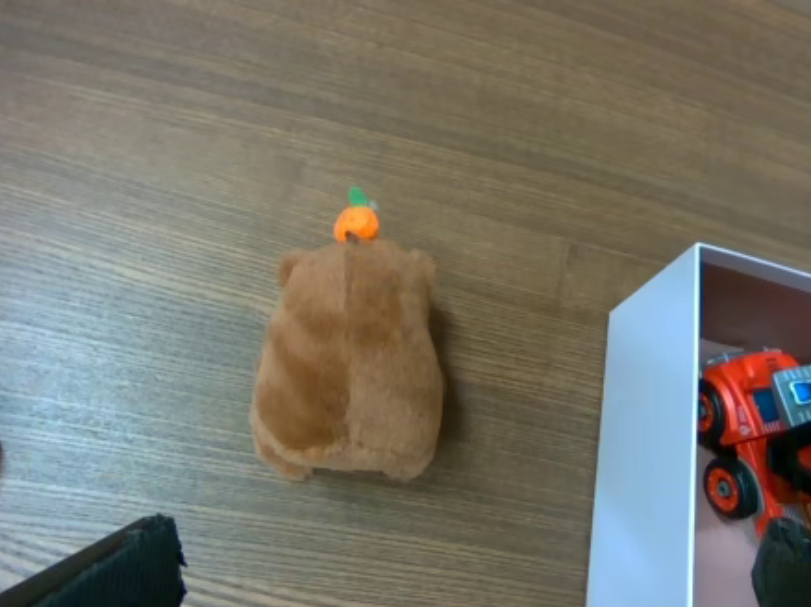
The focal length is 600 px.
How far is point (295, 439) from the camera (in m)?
0.231
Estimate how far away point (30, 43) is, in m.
0.331
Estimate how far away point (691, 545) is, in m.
0.224
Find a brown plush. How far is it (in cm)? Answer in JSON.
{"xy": [349, 376], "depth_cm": 22.3}
